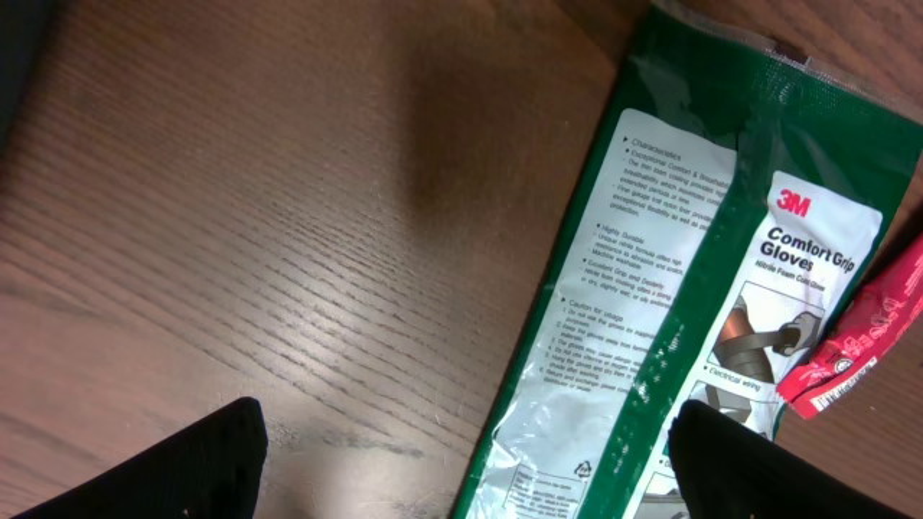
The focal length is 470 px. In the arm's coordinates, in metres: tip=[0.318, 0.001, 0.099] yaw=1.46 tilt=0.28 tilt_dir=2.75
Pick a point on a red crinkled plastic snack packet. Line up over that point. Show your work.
Red crinkled plastic snack packet: pixel (883, 312)
Going straight down, the gripper lands at: (442, 291)
Offset right in the image ≈ 0.191 m
Offset up in the image ≈ -0.006 m
Image right, in the arm's axes = (cos(yaw), sin(yaw)) = (cos(1.46), sin(1.46)) = (0.111, 0.994)
Image up, in the arm's axes = (-sin(yaw), cos(yaw)) = (-0.994, 0.111)
Move = offset right × image right + offset up × image up = 0.191 × (0.111, 0.994) + (-0.006) × (-0.994, 0.111) = (0.027, 0.189) m
Goal = tip + move = (0.318, 0.001) + (0.027, 0.189) = (0.345, 0.190) m
Distance to move = √(0.027² + 0.189²) = 0.191 m
Lined up before moving (within 0.02 m)? 0.191 ≥ 0.02, so no
